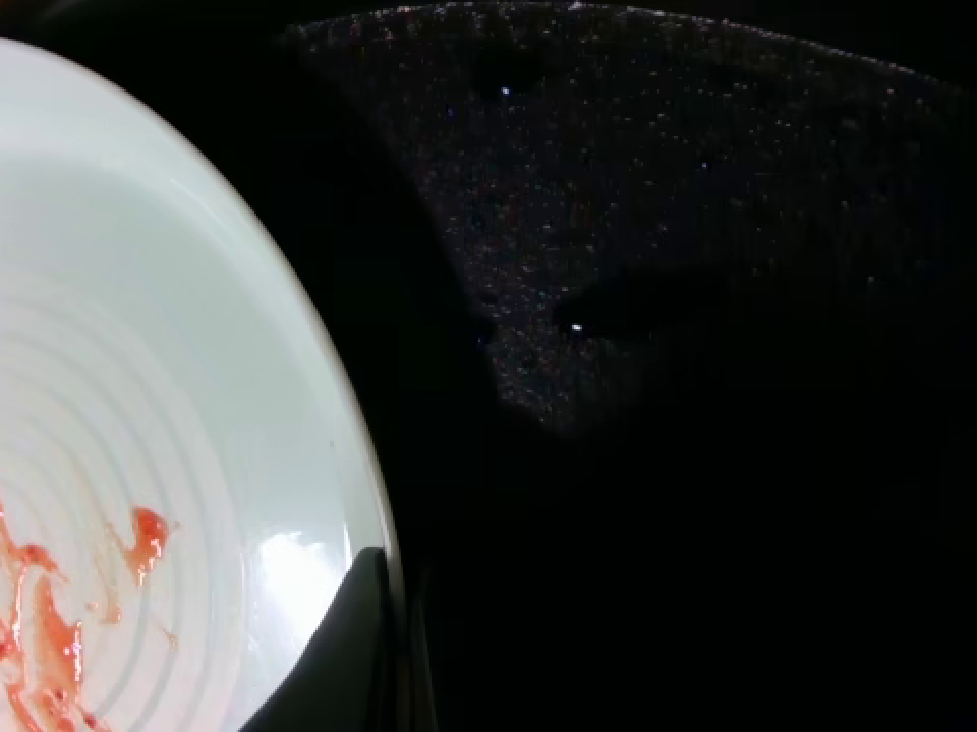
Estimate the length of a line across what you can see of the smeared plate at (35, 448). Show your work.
True span ≈ 9.4 cm
Edge pixels: (72, 64), (72, 625)
Span in pixels = 625 − 64 = 561 px
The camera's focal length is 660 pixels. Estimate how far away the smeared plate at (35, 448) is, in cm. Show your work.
Depth = focal length × true span / span in pixels = 660 × 9.4 / 561 = 11.1 cm
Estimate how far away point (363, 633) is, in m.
0.07
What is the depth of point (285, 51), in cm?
10.8
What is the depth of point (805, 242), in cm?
7.9
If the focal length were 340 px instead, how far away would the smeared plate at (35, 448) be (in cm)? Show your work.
Depth = focal length × true span / span in pixels = 340 × 9.4 / 561 = 5.7 cm
